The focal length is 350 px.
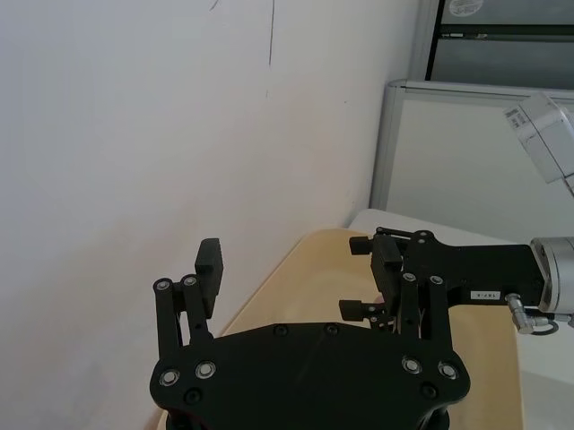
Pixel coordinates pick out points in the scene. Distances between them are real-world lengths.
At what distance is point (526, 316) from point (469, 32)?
78.8 centimetres

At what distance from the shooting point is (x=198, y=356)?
10.7cm

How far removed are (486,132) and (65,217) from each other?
0.740 m

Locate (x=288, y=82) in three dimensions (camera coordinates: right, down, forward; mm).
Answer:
(2, -135, 355)

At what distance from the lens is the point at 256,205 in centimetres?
36.0

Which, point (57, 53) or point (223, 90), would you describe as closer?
point (57, 53)

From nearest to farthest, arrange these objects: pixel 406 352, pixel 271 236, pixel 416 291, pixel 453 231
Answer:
pixel 406 352, pixel 416 291, pixel 271 236, pixel 453 231

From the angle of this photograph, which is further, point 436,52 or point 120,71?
point 436,52

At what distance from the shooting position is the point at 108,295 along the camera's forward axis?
0.707ft

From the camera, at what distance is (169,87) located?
8.68 inches

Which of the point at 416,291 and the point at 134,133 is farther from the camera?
the point at 134,133

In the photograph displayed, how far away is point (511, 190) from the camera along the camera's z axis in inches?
28.10

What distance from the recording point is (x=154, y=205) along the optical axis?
0.233 m

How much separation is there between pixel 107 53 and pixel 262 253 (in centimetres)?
26.2

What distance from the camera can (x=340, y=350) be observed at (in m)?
0.106

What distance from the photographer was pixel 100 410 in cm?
22.8

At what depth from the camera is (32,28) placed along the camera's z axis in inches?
5.77

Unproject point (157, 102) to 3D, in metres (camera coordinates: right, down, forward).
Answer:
(-0.079, -0.070, 0.215)

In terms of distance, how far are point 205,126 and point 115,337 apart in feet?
0.515

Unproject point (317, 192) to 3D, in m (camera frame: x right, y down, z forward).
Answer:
(0.046, -0.035, 0.513)

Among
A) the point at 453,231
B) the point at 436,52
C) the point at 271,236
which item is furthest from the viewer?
the point at 436,52

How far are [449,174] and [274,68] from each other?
1.829 ft

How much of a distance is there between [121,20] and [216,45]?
80 millimetres
